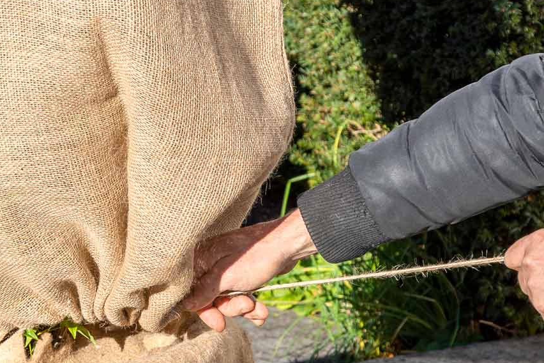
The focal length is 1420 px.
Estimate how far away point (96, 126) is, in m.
1.501
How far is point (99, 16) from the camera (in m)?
1.437
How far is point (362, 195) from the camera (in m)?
1.734
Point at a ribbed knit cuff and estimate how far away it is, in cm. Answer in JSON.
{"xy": [339, 218], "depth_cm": 174.1}
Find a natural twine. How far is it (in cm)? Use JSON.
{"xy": [378, 274], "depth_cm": 179.0}
